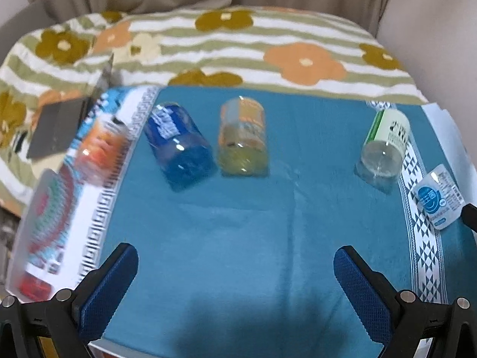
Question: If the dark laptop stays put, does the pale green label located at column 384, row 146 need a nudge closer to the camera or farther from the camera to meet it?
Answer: farther

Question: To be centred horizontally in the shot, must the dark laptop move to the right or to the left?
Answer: right

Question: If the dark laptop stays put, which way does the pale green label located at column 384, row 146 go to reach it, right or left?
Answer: left

